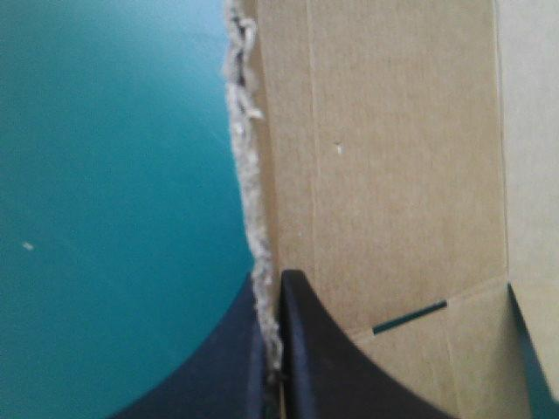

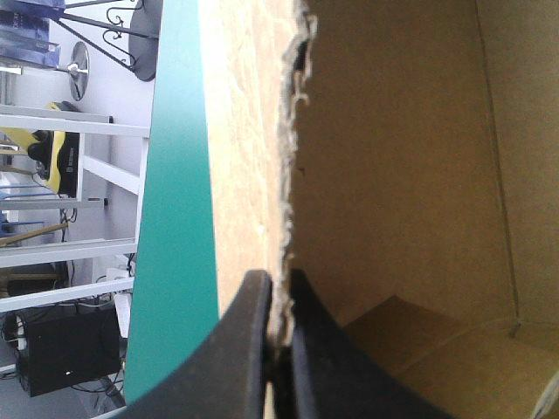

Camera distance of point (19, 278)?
Roughly 3024 mm
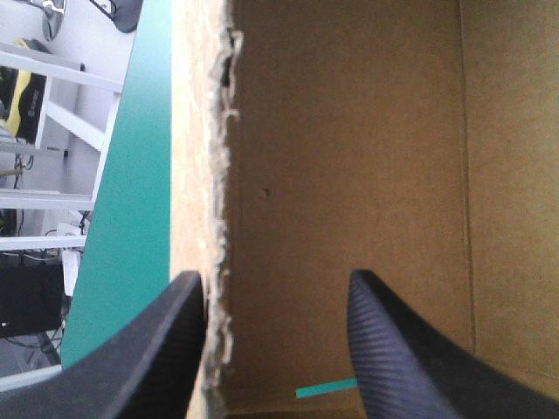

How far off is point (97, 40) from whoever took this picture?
Roughly 2460 mm
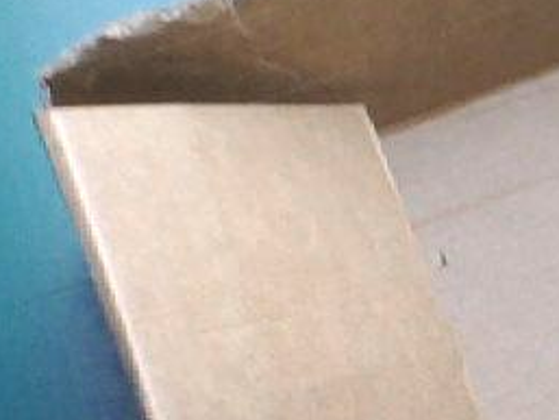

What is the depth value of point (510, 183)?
Roughly 331 mm
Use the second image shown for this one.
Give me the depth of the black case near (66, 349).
Roughly 2220 mm
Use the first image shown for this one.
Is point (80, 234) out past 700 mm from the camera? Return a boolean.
False
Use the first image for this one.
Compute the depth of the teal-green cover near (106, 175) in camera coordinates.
Roughly 370 mm
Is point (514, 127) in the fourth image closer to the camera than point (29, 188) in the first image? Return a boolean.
True
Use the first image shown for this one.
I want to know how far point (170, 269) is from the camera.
Roughly 350 mm
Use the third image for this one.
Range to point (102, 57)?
Roughly 2403 mm
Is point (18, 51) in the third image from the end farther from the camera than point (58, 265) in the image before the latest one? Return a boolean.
True
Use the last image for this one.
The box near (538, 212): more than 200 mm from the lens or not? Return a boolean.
True
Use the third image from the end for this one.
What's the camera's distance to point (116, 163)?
Roughly 2461 mm
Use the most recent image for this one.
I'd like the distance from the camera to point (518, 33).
Roughly 294 mm
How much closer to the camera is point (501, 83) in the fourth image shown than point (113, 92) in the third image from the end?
2266 mm
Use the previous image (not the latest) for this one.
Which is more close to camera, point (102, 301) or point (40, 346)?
Point (102, 301)
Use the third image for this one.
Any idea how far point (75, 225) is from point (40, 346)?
Roughly 719 mm
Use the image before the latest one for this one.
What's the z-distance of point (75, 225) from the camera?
Roughly 2353 mm
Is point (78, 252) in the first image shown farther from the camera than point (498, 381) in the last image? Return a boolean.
True
